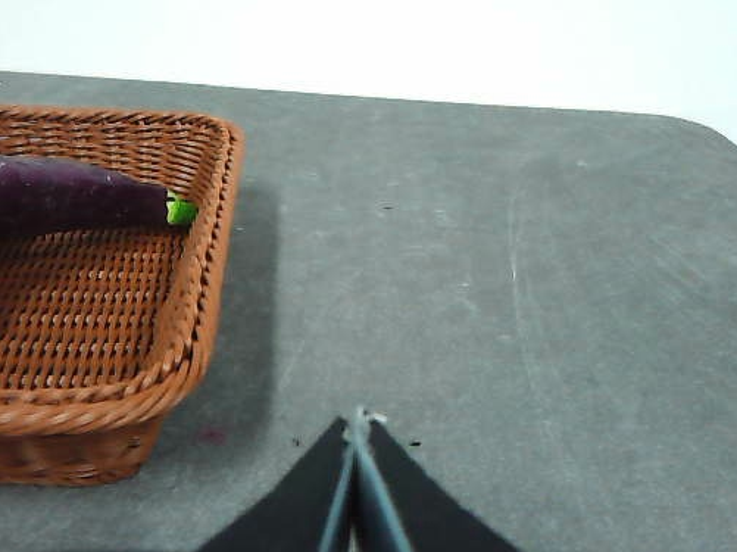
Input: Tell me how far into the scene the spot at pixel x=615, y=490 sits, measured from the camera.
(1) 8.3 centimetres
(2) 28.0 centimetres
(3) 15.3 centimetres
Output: 2
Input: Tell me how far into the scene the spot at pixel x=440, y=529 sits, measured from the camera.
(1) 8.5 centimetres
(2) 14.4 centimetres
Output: 1
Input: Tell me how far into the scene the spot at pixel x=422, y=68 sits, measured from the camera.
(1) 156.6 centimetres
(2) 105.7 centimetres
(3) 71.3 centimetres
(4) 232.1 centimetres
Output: 3
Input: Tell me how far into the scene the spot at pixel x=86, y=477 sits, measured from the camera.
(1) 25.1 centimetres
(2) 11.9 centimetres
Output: 1
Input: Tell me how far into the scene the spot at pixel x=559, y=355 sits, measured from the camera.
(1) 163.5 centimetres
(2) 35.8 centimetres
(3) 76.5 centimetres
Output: 2
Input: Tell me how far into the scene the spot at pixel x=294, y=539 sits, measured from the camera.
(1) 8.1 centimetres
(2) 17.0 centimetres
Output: 1
